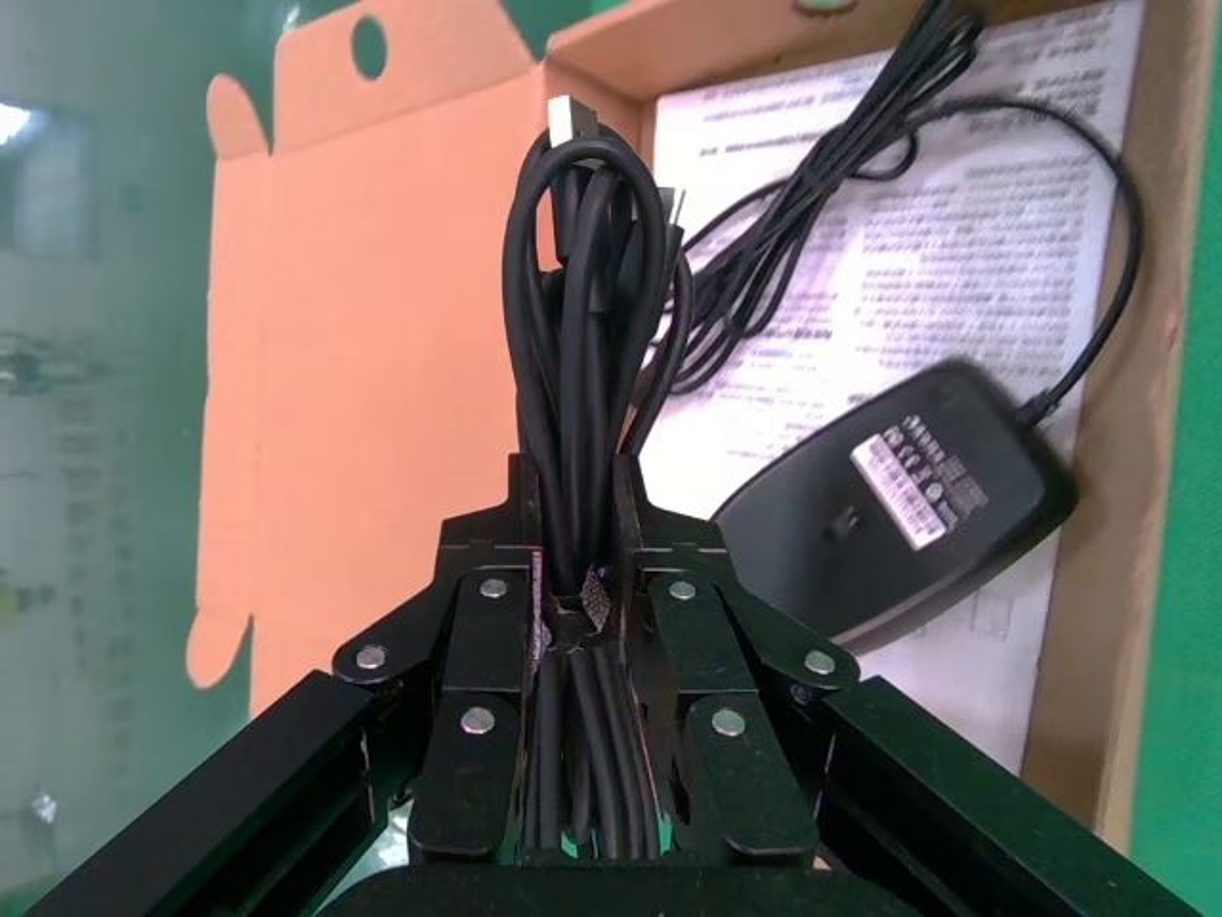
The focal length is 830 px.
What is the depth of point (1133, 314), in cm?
19.2
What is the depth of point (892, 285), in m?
0.231
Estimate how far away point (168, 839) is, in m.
0.082
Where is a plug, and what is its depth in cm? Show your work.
Location: (923, 491)
Opposite edges: (832, 422), (956, 601)
Size in pixels = √((956 − 832)² + (601 − 422)²) = 218 px
Physical size ≈ 5.5 cm
Distance from the camera = focal length × physical size ÷ size in pixels = 830 × 5.5 ÷ 218 = 20.9 cm
